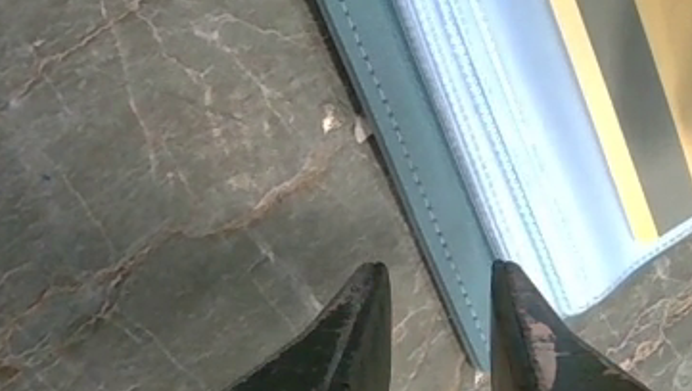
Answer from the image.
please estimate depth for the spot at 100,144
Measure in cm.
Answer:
14.2 cm
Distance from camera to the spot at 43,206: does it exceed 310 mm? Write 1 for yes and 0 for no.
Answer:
0
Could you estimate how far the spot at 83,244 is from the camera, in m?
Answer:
0.143 m
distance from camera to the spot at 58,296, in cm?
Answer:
14.3 cm
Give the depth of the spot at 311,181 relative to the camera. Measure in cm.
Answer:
15.8 cm
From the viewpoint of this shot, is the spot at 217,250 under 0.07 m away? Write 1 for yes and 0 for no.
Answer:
0
